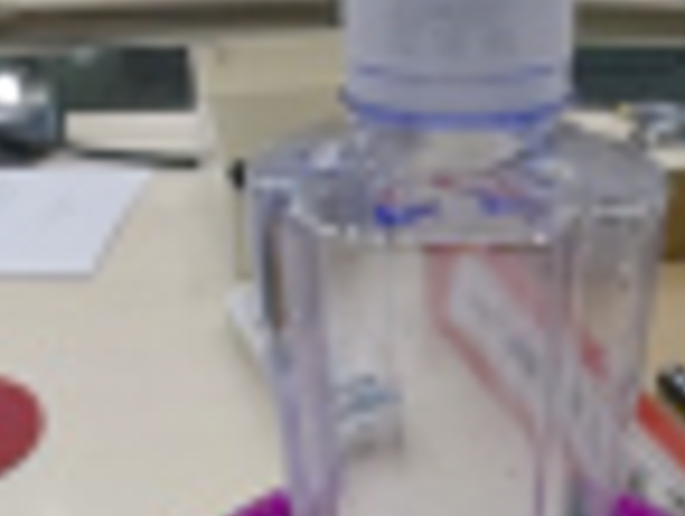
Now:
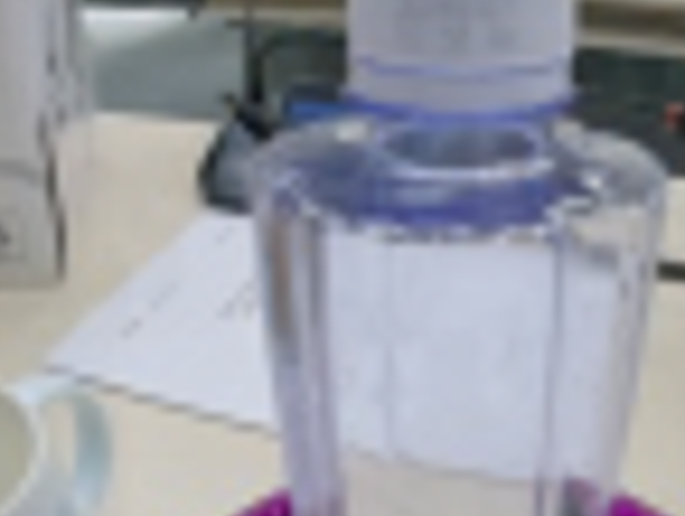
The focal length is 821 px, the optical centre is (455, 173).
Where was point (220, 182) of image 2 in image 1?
out of view
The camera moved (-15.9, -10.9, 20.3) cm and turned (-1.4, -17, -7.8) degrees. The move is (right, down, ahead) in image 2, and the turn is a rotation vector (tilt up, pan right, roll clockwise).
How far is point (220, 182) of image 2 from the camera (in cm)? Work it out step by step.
Match in image 1: out of view, so can't triangulate
Depth by eye ~ 59.6 cm
